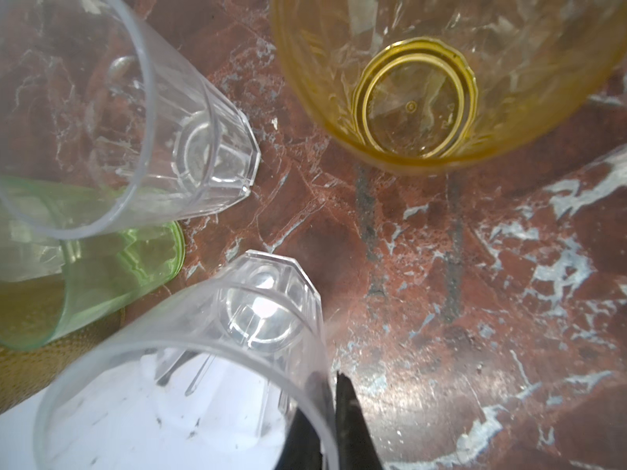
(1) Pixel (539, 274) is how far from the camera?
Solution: Around 13.5 cm
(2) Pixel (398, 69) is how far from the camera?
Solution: Around 14.6 cm
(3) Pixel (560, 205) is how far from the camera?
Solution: Around 13.0 cm
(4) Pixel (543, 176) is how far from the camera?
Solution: Around 13.1 cm
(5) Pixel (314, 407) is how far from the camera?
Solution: Around 7.7 cm
